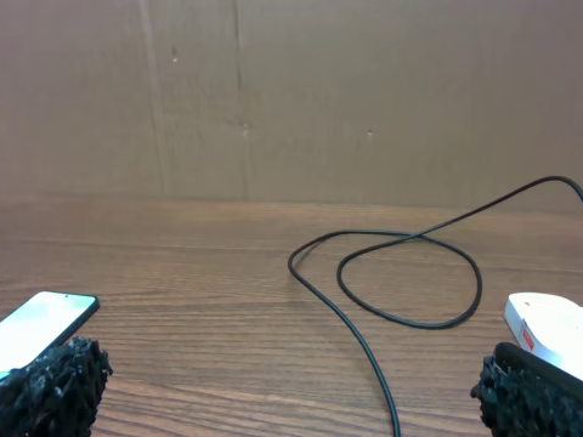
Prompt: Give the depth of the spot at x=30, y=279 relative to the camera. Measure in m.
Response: 0.461 m

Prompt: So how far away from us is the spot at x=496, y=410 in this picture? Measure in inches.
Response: 3.6 in

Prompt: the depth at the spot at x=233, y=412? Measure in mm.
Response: 292 mm

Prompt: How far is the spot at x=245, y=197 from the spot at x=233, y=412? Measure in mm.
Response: 401 mm

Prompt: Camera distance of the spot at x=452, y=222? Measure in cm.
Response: 54.1 cm

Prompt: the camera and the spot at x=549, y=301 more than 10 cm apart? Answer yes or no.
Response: yes

